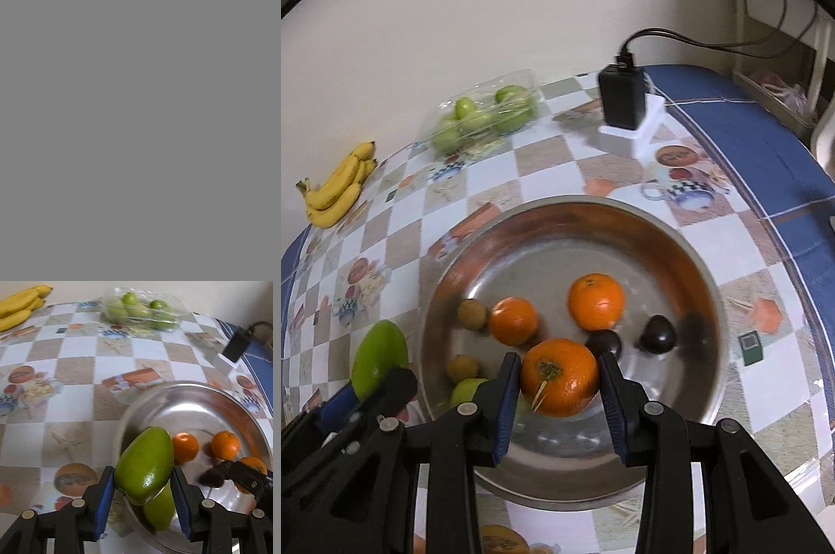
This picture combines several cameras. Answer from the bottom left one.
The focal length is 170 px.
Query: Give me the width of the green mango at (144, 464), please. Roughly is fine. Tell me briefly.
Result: 35 mm
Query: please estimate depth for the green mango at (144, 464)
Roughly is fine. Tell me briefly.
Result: The green mango at (144, 464) sits about 104 mm away.
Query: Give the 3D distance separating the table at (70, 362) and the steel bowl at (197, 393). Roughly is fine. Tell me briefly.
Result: 210 mm
